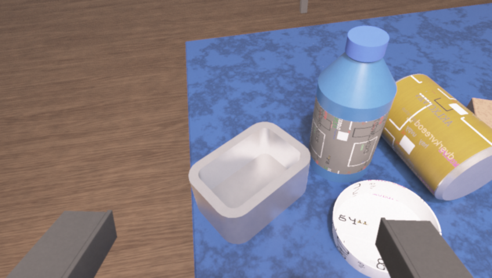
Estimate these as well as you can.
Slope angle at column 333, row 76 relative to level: 56°
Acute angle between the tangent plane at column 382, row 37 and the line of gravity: 90°
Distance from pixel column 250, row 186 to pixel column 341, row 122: 0.110 meters
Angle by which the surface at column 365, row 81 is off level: 56°
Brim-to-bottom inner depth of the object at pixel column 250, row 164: 0.040 meters
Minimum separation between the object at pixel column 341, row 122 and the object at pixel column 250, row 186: 0.015 meters
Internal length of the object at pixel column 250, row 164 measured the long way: 0.086 meters
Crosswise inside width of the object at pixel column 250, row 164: 0.054 meters
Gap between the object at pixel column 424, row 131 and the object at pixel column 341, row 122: 0.010 meters
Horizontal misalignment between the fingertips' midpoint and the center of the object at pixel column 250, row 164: 0.138 meters
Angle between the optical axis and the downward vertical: 42°
